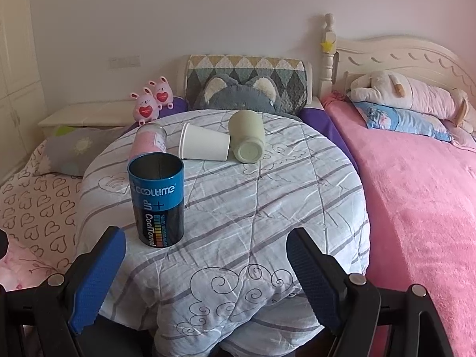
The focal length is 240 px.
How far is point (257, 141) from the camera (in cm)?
44.0
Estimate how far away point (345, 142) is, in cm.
88.2
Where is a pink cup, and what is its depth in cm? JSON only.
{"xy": [150, 140], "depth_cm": 43.0}
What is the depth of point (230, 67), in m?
1.238
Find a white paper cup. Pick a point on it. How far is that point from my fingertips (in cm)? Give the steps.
Where the fingertips would meet: pixel (206, 234), depth ≈ 12.9 cm
White paper cup: pixel (204, 142), depth ≈ 45.3 cm
Ahead = object depth - fingertip depth = 45.3 - 12.9 = 32.4 cm
Right of the fingertips ≈ -0.2 cm
Down from the fingertips ≈ -8.2 cm
Total distance = √(ahead² + right² + down²) = √(32.4² + (-0.2)² + (-8.2)²) = 33.4 cm
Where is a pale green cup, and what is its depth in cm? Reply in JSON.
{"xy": [247, 136], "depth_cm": 44.4}
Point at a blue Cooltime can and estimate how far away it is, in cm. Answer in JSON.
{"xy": [158, 198], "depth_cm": 25.9}
